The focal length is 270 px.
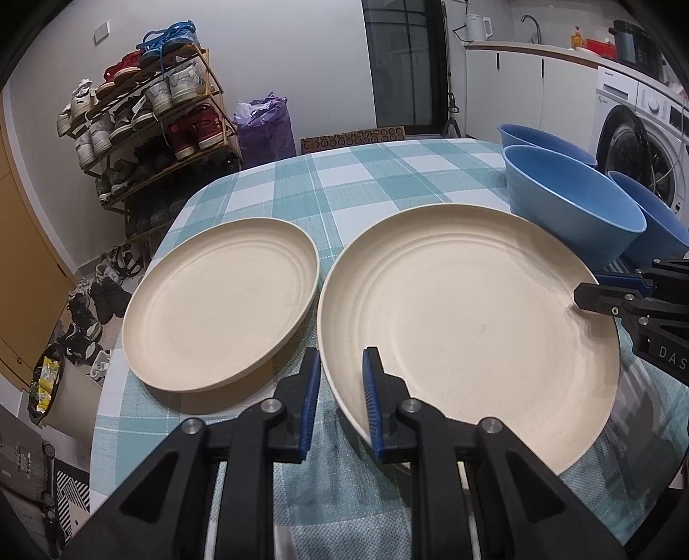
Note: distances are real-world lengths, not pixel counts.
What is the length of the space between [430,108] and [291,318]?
6.828 feet

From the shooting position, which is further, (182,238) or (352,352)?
(182,238)

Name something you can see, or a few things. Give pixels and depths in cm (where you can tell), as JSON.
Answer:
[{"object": "smaller cream plate", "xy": [219, 301], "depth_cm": 22.1}, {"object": "teal checked cloth", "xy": [362, 181], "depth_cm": 36.4}, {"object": "shoe rack", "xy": [167, 115], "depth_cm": 64.1}, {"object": "large cream plate", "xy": [469, 319], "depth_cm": 16.2}, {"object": "purple bag", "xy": [262, 129], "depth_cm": 72.3}, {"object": "washing machine", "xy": [641, 133]}]

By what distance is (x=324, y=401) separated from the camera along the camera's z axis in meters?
0.153

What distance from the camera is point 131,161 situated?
0.790 m

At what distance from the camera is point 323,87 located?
907mm

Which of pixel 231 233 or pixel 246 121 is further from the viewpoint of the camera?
pixel 246 121

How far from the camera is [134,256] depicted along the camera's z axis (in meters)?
1.035

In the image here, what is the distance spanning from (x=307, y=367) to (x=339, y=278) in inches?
2.85

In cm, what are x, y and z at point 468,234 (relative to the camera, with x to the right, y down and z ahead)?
(10.4, -4.3, 20.0)

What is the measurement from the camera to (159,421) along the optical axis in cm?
14.4

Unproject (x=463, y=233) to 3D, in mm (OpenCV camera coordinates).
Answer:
(101, -44, 201)

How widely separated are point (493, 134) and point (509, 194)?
179.4 centimetres

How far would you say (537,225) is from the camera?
169 millimetres

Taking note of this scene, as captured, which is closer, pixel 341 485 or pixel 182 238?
pixel 341 485

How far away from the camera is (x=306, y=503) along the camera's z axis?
0.356 feet

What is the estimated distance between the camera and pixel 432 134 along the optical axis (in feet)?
5.670

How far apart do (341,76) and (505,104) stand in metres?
1.105
